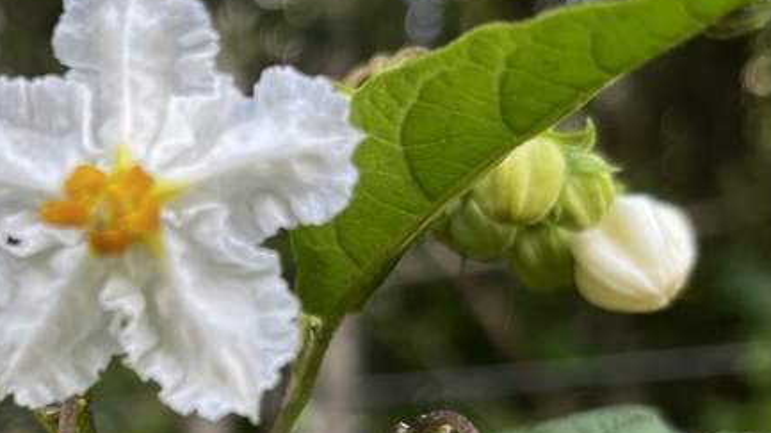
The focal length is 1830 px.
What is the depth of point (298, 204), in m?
0.15
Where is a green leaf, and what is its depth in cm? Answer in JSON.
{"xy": [490, 114], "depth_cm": 15.1}
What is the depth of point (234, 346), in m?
0.15
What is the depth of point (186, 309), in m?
0.15
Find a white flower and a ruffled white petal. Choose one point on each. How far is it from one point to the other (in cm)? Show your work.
White flower: pixel (136, 202), depth ≈ 15.5 cm
Ruffled white petal: pixel (205, 321), depth ≈ 15.2 cm
Difference in the image plane ≈ 1.2 cm
Depth difference = 15.5 − 15.2 = 0.3 cm
Distance = √(difference in the image plane² + depth difference²) = √(1.2² + 0.3²) = 1.2 cm
